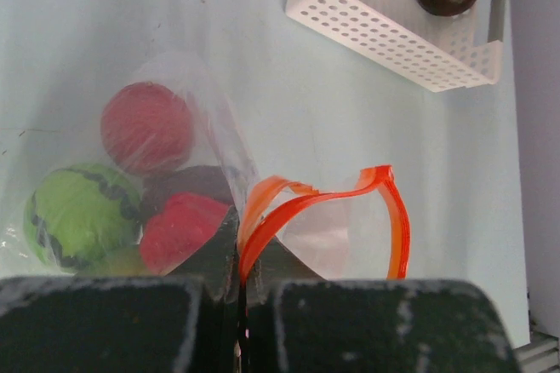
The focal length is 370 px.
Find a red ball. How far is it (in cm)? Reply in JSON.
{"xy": [147, 125], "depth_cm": 32.8}
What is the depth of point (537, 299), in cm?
66.1
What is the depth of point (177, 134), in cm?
33.7
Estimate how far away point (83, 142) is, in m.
0.316
